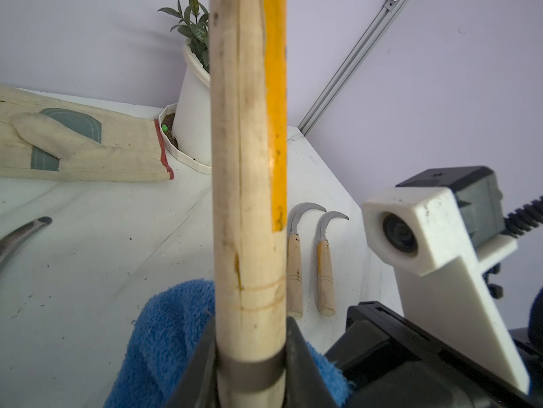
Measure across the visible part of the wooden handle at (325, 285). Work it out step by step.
Actual span ≈ 12.8 cm
Edges: (324, 240), (327, 315)
Span in pixels = √((327 - 324)² + (315 - 240)²) = 75 px
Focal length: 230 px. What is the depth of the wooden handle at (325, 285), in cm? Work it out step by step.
Distance = focal length × actual span / span in pixels = 230 × 12.8 / 75 = 39.3 cm
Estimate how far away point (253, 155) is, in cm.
6.1
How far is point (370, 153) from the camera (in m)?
0.665
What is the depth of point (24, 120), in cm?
25.8
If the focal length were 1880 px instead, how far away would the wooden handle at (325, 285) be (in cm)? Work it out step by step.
Distance = focal length × actual span / span in pixels = 1880 × 12.8 / 75 = 320.9 cm
